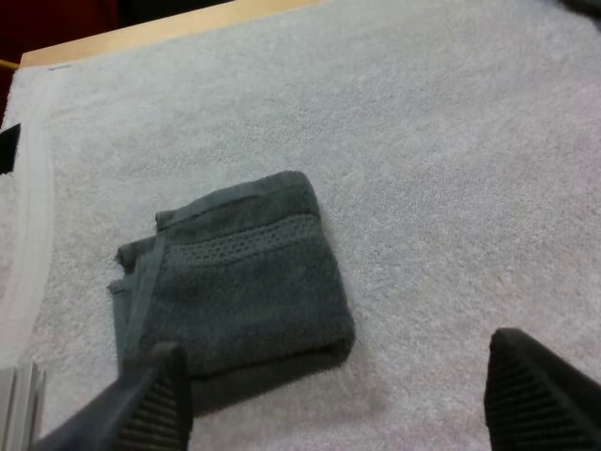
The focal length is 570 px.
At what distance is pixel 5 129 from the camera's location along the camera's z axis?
1.894 ft

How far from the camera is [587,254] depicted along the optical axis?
1.251 ft

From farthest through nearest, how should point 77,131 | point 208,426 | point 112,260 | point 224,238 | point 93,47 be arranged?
point 93,47 > point 77,131 > point 112,260 > point 224,238 > point 208,426

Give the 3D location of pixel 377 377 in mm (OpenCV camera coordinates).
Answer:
(39, 85, 345)

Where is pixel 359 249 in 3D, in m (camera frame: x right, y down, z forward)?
(0.033, 0.010, 0.412)

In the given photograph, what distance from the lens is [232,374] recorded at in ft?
1.047

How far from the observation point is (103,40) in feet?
2.206

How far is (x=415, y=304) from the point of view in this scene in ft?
1.230

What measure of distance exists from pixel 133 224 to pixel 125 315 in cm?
11.3

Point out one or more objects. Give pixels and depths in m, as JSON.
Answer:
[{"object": "folded towel", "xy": [236, 283], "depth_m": 0.361}]

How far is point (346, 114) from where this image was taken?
1.695ft

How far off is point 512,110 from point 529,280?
0.580 ft

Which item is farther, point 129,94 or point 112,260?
point 129,94

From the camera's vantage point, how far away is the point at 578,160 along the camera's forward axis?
437 mm

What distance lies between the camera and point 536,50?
1.754 feet

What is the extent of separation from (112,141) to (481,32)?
0.371 m

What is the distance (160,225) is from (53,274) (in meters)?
0.098

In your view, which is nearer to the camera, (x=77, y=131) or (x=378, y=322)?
(x=378, y=322)
